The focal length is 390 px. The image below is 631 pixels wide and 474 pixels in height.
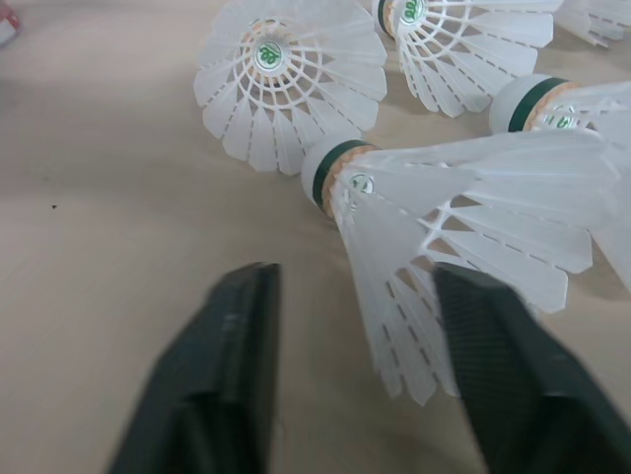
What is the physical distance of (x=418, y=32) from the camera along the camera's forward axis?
6.52 inches

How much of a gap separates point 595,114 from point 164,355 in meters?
0.14

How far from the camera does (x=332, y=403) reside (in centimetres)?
9.0

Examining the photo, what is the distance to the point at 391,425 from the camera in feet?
0.28

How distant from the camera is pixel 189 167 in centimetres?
15.9

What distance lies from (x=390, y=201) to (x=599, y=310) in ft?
0.20

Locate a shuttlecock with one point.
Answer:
[450,193]

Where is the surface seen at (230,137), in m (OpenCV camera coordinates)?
(-0.033, -0.039, 0.148)

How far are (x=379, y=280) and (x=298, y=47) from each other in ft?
0.30

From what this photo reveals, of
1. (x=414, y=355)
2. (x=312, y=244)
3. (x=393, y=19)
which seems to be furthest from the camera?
(x=393, y=19)

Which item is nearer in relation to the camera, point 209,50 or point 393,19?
point 209,50

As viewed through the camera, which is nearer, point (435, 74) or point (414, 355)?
point (414, 355)

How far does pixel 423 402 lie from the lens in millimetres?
88

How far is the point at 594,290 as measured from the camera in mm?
105

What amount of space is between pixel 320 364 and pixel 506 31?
0.14 meters

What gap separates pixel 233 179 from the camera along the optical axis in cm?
15.3

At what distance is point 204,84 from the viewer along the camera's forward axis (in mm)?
139

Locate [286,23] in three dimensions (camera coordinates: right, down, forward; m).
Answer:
(-0.011, -0.078, 0.139)
